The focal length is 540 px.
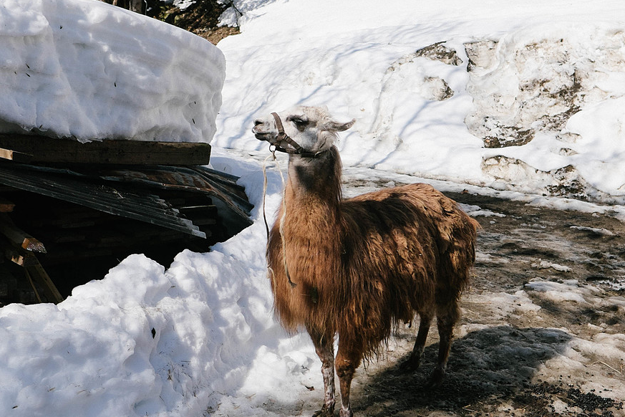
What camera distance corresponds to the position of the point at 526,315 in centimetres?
531

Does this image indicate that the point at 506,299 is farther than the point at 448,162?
No

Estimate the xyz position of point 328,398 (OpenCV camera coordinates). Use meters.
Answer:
(0.11, 1.31, 3.75)

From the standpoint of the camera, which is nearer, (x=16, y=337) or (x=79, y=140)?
(x=16, y=337)

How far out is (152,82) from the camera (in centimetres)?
511

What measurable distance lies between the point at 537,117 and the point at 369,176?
3.72 meters

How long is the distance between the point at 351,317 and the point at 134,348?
4.71 ft

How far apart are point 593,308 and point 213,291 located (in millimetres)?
3723

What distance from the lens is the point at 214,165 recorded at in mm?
8094

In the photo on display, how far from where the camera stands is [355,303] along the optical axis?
3514mm

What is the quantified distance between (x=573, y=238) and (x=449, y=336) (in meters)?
3.87

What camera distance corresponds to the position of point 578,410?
12.5ft

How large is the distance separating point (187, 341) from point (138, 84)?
8.12ft

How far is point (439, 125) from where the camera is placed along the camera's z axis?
11495 millimetres

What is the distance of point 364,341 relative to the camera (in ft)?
11.7

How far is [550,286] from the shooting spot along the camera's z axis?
5887 millimetres

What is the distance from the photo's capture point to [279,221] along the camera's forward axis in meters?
3.56

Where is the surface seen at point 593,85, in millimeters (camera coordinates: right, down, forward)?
(5439, -2381, 10766)

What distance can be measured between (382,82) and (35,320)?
1086 cm

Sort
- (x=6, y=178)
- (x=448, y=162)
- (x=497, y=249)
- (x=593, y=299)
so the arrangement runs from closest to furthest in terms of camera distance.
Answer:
(x=6, y=178) → (x=593, y=299) → (x=497, y=249) → (x=448, y=162)

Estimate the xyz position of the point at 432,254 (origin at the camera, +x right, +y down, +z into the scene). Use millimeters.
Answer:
(875, 337, 3994)

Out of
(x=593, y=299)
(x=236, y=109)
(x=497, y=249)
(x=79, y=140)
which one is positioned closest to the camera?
(x=79, y=140)

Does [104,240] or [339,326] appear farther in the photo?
[104,240]
